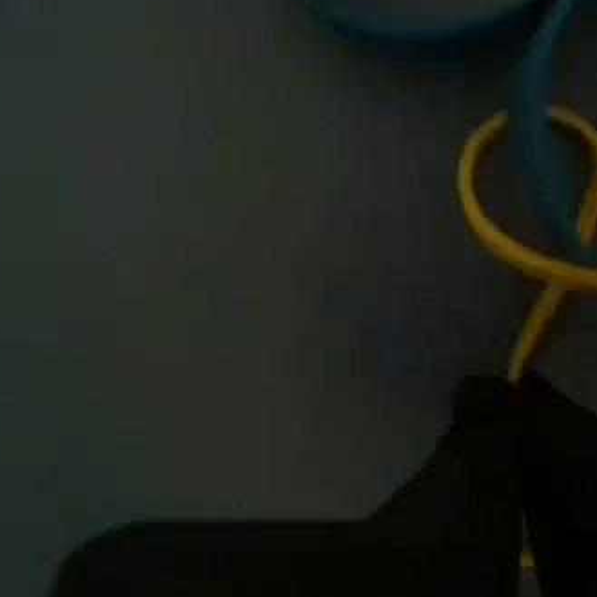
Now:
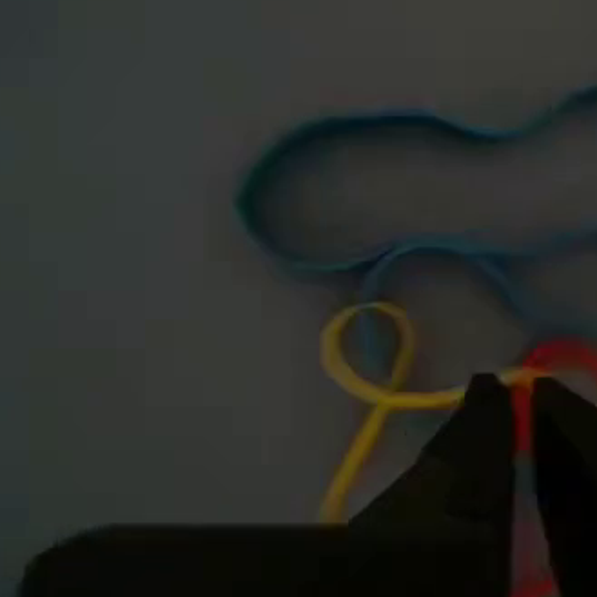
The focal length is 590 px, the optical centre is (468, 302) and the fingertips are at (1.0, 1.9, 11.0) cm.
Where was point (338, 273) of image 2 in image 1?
[474, 35]
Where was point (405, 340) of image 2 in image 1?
out of view
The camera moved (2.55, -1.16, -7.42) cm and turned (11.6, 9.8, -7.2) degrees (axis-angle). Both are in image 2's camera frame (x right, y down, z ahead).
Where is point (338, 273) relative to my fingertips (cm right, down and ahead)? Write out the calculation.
Same point in image 1: (474, 35)
Lens distortion: small
Without the rotation = (474, 35) rotated by (-11.6, -9.8, 7.2) degrees = (400, 163)
Parallax in y = 163 - 273 = -110 px
Pixels from centre = 163 - 302 = -139 px
Depth = (focal length × move down - pixels from centre × move ahead) / parallax = (590 × (-1.16) - (-139) × (-7.42)) / (-110) = (-684.4 - 1031.38) / (-110) = -1715.78 / (-110) = 15.6 cm
Right of the camera = (x - centre x) × depth / focal length = (338 - 468) × 15.6 / 590 = -3.4 cm
Down from the camera = (y - centre y) × depth / focal length = (273 - 302) × 15.6 / 590 = -0.8 cm
From the fingertips = (right, down, depth) - fingertips = (-3.4, -0.8, 15.6) - (1.0, 1.9, 11.0) = (-4.4, -2.7, 4.6) cm
Between the fingers? no
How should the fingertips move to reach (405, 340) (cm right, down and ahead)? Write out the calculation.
Same point in image 1: out of view, so can't triangulate
Depth ≈ 16.8 cm
Right of the camera = (x - centre x) × depth / focal length = (405 - 468) × 16.8 / 590 = -1.8 cm
Down from the camera = (y - centre y) × depth / focal length = (340 - 302) × 16.8 / 590 = 1.1 cm
From the fingertips = (right, down, depth) - fingertips = (-1.8, 1.1, 16.8) - (1.0, 1.9, 11.0) = (-2.8, -0.8, 5.8) cm
Between the fingers? no
